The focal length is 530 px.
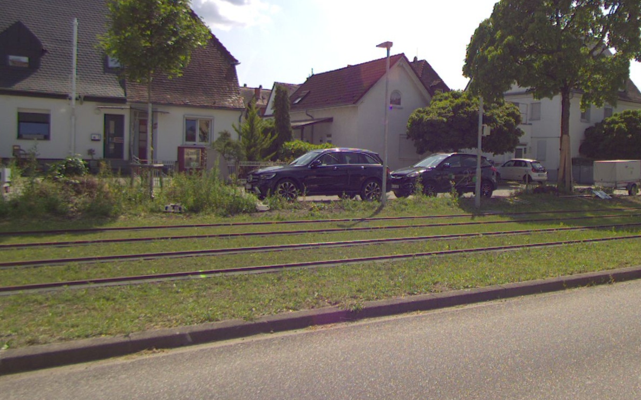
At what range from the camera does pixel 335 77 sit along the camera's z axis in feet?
124

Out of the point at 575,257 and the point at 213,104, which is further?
the point at 213,104

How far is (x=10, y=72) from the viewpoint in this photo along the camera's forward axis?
81.7 ft

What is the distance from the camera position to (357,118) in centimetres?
3222

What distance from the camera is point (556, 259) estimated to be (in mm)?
8142

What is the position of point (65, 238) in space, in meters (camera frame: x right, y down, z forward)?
(-4.55, 0.64, 10.22)

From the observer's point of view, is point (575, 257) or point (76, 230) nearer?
point (575, 257)

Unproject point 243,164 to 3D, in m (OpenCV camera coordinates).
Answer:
(-3.26, -1.48, 23.35)

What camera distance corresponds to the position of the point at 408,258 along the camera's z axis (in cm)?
839

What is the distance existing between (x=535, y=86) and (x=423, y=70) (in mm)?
33477

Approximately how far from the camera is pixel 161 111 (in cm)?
2689

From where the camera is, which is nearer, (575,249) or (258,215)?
(575,249)

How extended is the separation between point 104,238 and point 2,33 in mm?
19373

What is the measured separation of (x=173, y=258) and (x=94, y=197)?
5823 millimetres

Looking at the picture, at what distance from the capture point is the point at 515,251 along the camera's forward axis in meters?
9.05

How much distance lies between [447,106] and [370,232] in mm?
19679

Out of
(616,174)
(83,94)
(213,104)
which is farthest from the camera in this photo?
(213,104)

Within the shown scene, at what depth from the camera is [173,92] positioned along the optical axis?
27589 millimetres

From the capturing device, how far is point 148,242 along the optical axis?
979 cm

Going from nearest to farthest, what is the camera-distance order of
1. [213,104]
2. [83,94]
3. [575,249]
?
[575,249] → [83,94] → [213,104]

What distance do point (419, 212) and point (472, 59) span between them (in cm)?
799

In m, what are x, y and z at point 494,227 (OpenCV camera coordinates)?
(4.02, 0.62, 11.98)

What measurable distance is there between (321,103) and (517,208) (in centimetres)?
2043
